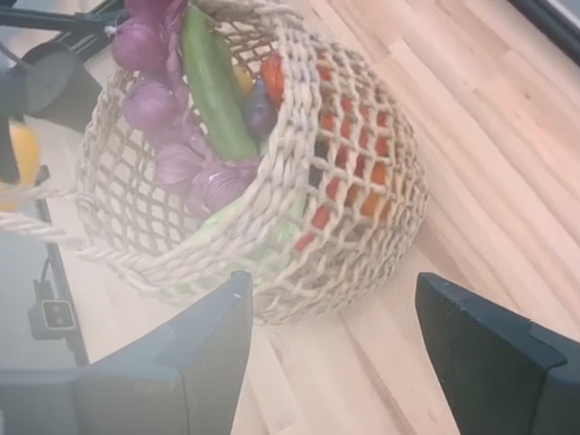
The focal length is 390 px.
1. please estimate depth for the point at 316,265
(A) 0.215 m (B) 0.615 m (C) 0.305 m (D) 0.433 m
(C)
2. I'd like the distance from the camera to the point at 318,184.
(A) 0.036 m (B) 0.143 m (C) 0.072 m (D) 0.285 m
(D)
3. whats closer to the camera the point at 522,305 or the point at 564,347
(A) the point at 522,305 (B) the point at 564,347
(B)
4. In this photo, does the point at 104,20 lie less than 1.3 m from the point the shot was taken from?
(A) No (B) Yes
(B)
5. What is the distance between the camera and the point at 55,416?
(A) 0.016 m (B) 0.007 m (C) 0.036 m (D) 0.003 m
(C)
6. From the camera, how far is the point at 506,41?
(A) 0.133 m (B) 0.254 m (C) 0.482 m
(C)
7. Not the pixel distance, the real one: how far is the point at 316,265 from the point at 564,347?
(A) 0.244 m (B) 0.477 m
(A)
